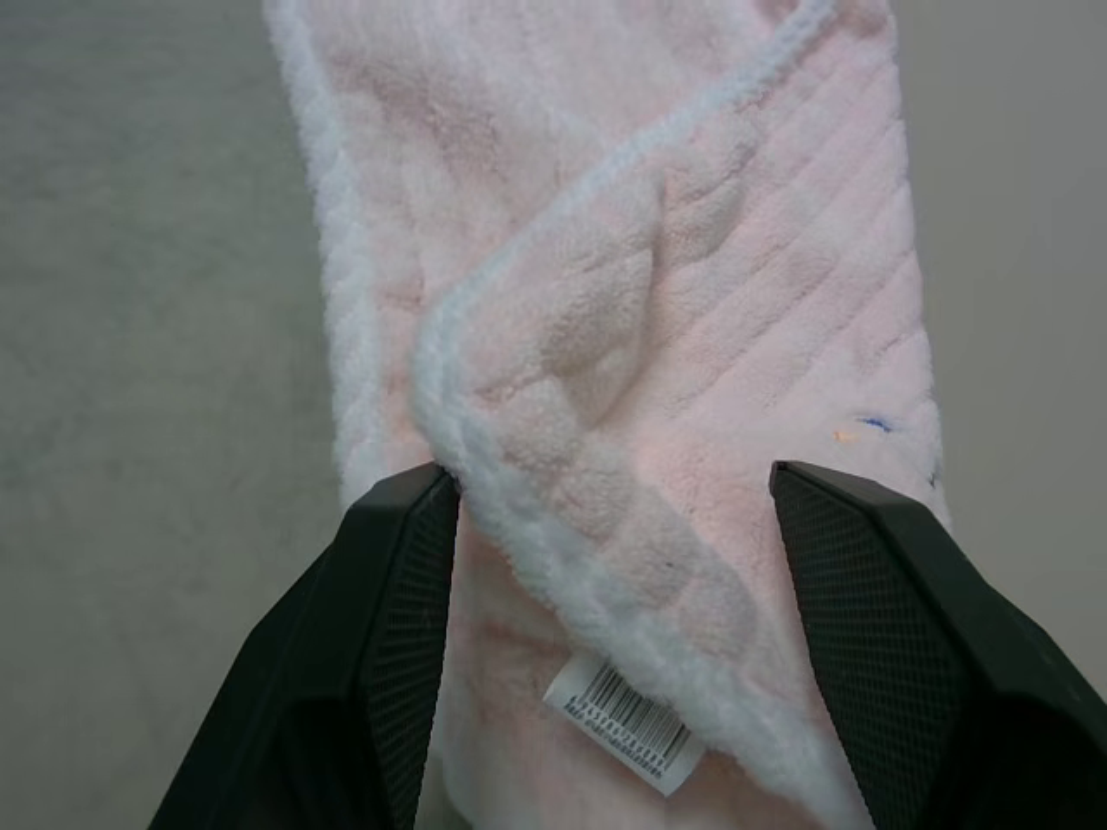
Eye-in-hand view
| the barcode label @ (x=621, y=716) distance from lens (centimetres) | 9.0 |
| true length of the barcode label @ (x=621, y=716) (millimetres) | 22 |
